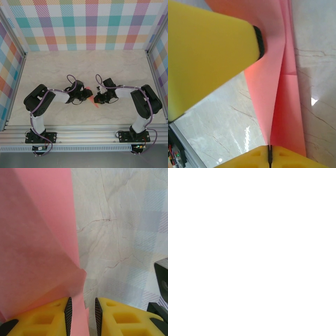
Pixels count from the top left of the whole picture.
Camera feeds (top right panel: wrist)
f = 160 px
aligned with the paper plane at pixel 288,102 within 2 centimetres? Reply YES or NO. NO
